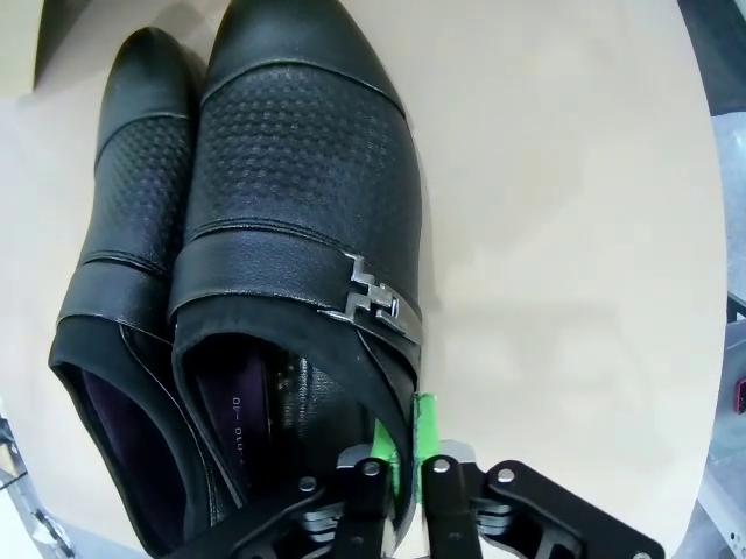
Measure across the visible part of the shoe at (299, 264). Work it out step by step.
Physical size: about 8.0 cm
Endpoints: (178, 257), (416, 271)
Size in pixels = sqrt((416 - 178)^2 + (271 - 257)^2) = 238 px
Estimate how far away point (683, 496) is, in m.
0.18
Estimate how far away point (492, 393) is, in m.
0.20
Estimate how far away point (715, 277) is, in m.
0.17
